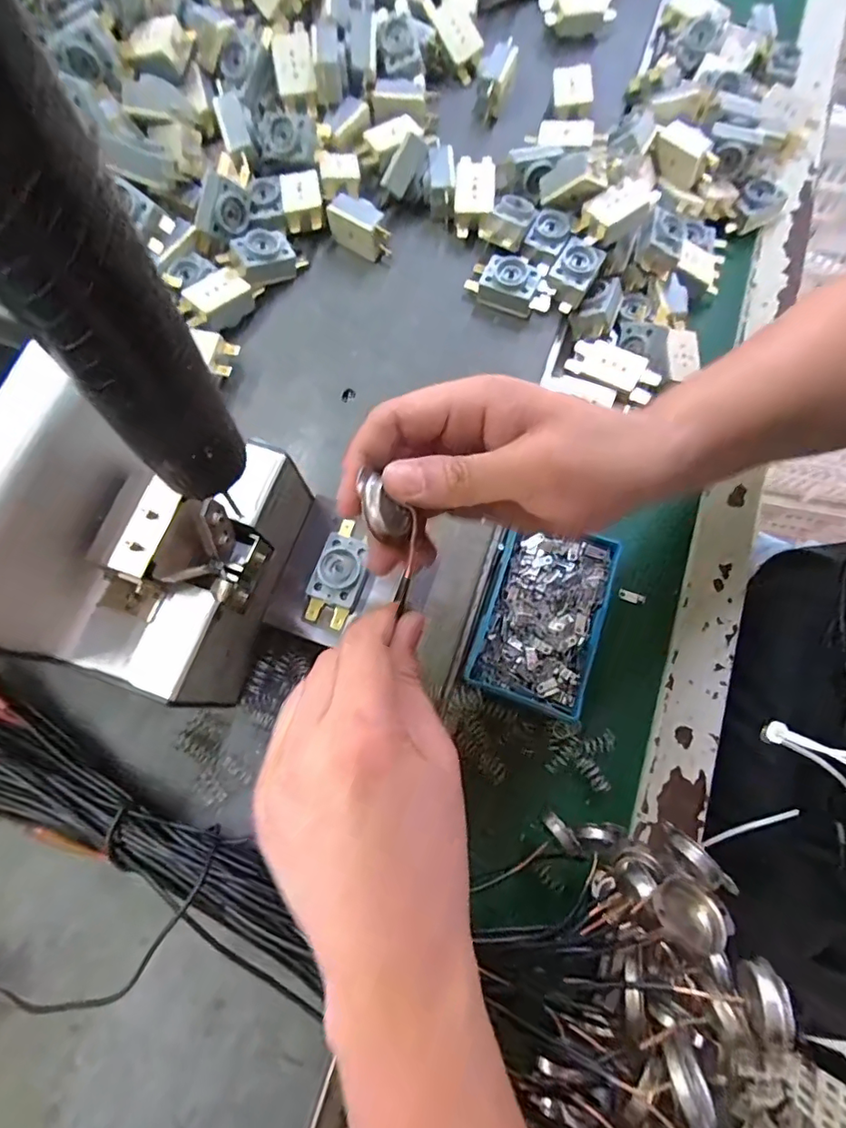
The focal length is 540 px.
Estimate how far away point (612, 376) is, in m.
0.347
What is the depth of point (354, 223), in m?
0.365
